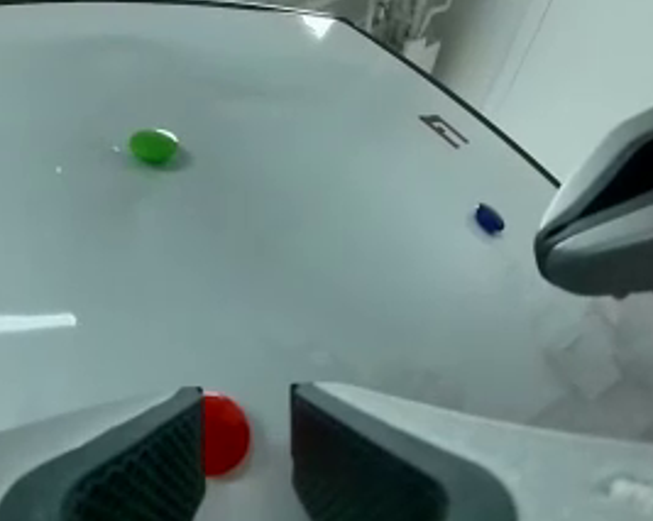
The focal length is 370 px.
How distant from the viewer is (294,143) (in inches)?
10.54

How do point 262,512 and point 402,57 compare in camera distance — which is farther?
point 402,57

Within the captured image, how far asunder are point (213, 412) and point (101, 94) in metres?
0.221

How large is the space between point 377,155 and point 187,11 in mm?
300

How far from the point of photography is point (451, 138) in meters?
0.413

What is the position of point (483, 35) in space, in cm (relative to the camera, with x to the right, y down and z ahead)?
(141.7, -181.9, 278.1)

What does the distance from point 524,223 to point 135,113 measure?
35.6 cm

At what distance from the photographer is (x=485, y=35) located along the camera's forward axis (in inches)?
109.11

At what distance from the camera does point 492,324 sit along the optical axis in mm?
242

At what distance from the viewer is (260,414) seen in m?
0.144

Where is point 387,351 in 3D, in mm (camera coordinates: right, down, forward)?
(31, 45, 192)

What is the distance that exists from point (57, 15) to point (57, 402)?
14.40 inches

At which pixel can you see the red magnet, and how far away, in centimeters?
[221, 434], 12.6 centimeters

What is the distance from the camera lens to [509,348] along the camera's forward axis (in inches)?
9.24

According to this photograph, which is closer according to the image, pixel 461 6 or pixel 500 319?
pixel 500 319

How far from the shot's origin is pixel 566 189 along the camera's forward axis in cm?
16.0

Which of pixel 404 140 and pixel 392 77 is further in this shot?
pixel 392 77

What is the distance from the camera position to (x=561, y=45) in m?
2.410
